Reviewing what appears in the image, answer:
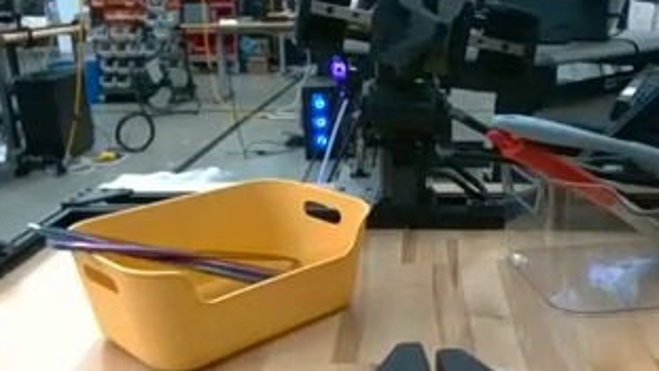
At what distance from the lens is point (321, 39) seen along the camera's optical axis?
0.539 metres

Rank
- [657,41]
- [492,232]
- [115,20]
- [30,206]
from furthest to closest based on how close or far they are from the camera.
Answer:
[115,20]
[30,206]
[657,41]
[492,232]

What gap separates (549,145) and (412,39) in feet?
0.412

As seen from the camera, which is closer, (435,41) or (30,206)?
(435,41)

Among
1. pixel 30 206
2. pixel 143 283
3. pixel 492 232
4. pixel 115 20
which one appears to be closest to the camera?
pixel 143 283

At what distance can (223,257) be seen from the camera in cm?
53.7

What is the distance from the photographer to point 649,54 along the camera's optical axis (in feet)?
3.831

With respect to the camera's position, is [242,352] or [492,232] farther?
[492,232]

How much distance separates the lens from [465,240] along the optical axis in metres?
0.674

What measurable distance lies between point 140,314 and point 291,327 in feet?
0.373

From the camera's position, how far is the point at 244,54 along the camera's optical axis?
567.5 centimetres

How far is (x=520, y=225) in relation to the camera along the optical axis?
2.151 feet

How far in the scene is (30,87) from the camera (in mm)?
4172

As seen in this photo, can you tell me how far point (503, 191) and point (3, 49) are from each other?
3934mm

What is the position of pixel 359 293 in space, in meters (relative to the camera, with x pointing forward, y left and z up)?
(0.566, -0.025, -0.090)

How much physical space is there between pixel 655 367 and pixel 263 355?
0.872 feet

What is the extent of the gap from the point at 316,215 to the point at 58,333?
220 mm

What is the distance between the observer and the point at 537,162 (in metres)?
0.477

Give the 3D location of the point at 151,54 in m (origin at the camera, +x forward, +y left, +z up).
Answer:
(5.353, 1.326, 0.973)

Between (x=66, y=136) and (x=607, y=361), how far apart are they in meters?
4.288

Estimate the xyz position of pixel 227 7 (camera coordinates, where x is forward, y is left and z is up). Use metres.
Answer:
(5.367, 0.754, 1.325)

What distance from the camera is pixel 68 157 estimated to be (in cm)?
434.8
